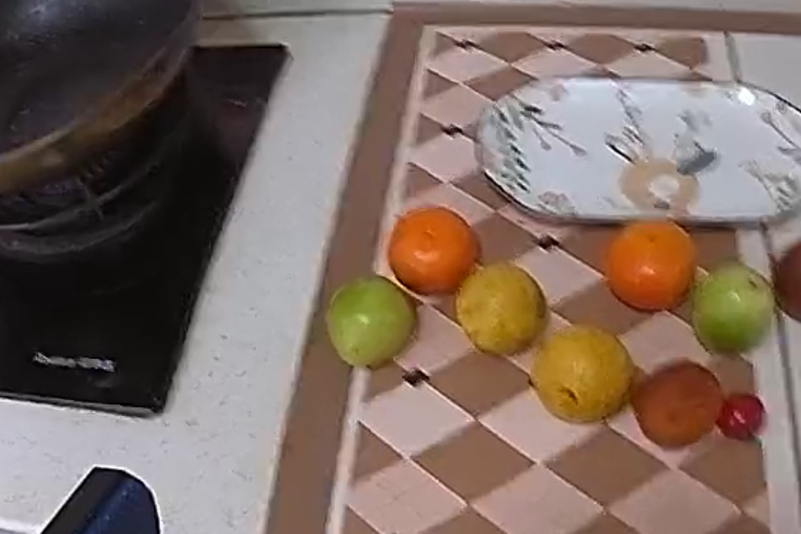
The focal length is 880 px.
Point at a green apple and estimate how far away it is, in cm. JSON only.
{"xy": [733, 302], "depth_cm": 54.9}
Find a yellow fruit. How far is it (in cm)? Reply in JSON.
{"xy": [582, 372], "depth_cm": 52.3}
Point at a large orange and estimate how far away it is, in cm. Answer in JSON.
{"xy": [653, 257], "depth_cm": 58.8}
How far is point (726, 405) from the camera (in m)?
0.53
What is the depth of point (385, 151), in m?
0.72
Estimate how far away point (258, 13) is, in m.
0.86
